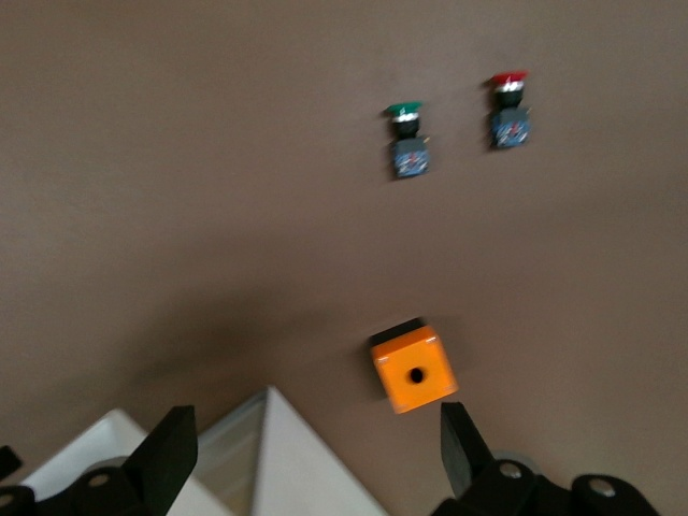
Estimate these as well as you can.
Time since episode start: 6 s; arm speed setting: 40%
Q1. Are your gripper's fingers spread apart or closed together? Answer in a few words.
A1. Open, fingers spread apart.

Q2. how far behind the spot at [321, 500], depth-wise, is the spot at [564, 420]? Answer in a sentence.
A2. Measured from the camera, the spot at [564, 420] sits behind the spot at [321, 500] by 0.144 metres.

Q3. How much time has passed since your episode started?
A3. 6 seconds have passed since the episode started.

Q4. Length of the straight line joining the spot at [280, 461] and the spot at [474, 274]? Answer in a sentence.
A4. Between the spot at [280, 461] and the spot at [474, 274], the distance is 0.310 metres.

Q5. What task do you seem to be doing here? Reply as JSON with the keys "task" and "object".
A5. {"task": "reaching to pick up an object", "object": "orange box"}

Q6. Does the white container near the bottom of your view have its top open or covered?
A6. The white container's top is open.

